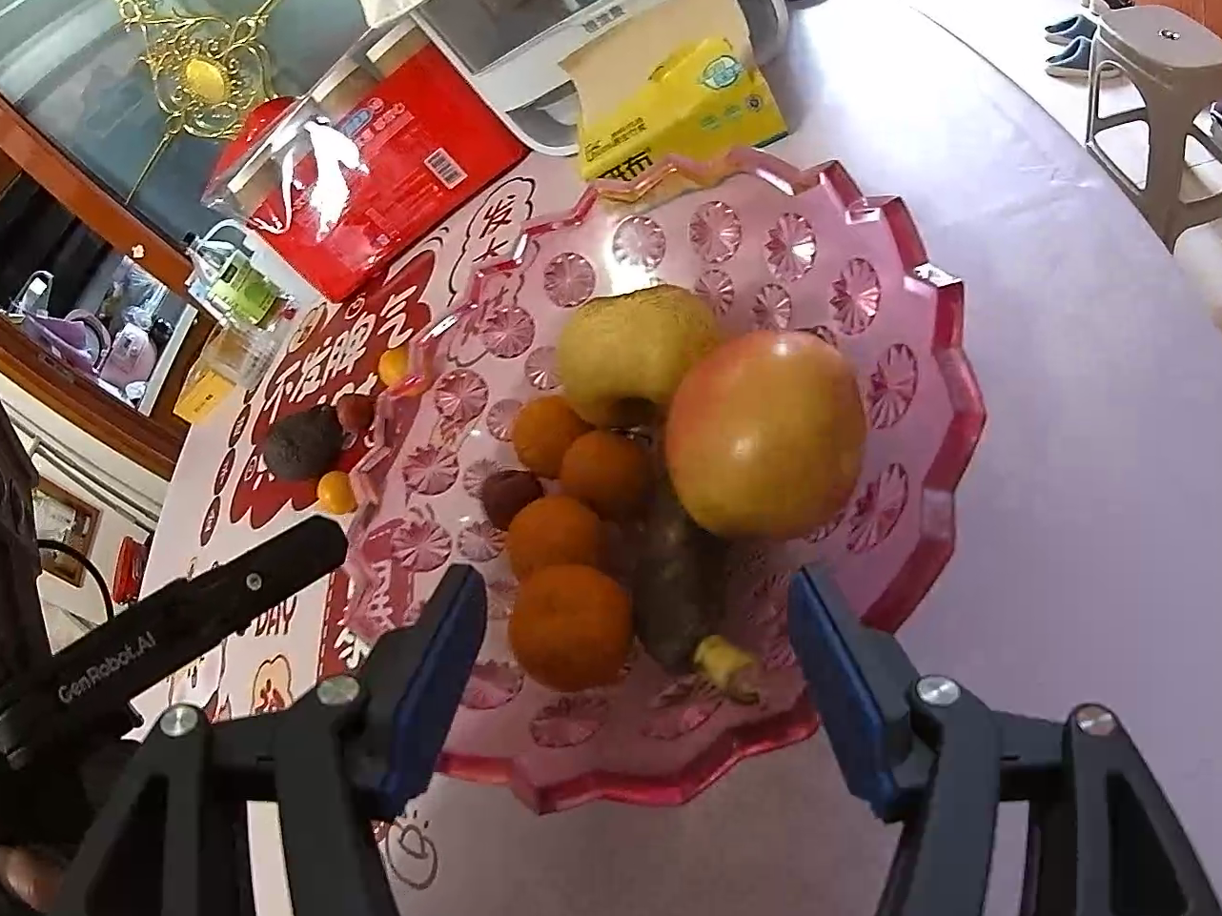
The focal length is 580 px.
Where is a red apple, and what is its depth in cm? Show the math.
Location: (763, 425)
Edges: (762, 536), (768, 331)
Size in pixels = sqrt((768 - 762)^2 + (536 - 331)^2) = 205 px
Real size ≈ 6.0 cm
Distance = focal length * real size / size in pixels = 580 * 6.0 / 205 = 17.0 cm
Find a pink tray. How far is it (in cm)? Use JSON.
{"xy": [779, 245], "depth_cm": 23.7}
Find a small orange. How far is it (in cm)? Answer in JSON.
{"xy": [573, 620], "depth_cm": 18.1}
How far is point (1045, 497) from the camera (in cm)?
17.2
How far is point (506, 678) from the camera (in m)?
0.204
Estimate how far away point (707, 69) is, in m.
0.313
